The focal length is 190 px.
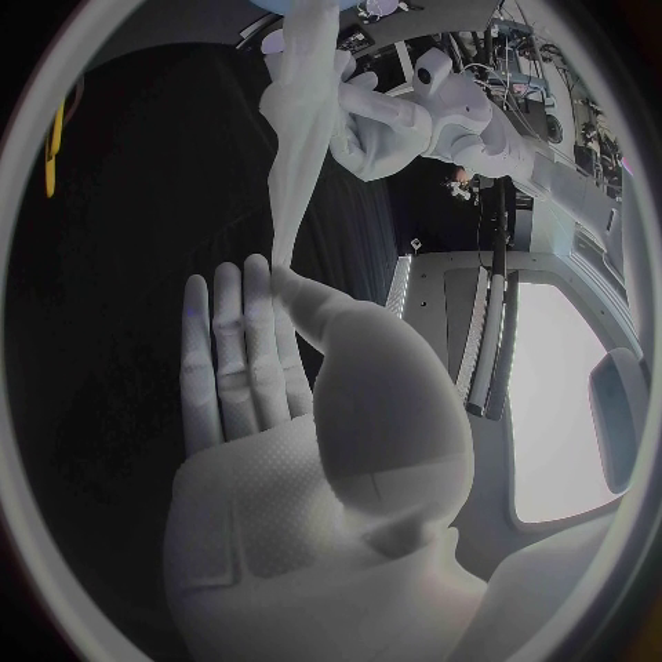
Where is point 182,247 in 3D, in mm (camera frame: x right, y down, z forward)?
(-410, -189, 416)

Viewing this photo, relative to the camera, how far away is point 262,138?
586 mm

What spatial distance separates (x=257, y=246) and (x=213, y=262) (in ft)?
0.63

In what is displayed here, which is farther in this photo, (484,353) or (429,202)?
(429,202)

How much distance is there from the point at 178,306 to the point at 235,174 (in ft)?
1.35

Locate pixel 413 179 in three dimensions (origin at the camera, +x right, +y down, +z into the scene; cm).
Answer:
(127.7, -177.5, 222.4)

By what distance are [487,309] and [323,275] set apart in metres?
0.84

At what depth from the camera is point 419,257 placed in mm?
2844

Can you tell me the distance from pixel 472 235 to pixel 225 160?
3.23 m

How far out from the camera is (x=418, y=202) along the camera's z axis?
2387 mm

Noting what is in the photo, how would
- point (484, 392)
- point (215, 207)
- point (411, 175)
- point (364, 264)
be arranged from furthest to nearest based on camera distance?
point (411, 175)
point (364, 264)
point (215, 207)
point (484, 392)

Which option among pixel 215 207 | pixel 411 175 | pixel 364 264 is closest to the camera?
pixel 215 207

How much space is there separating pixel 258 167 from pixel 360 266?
111.9 centimetres

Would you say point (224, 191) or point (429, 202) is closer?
point (224, 191)

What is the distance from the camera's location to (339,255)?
1.23 m

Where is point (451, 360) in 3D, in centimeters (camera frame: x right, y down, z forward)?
(125.5, 24.4, 160.5)

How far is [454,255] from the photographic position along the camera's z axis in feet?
8.14

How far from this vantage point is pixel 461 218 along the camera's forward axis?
2.19 meters

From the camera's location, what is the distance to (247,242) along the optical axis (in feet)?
1.99

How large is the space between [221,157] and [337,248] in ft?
2.79

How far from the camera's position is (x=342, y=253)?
1.26 metres

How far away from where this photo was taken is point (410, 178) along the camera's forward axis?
7.316ft
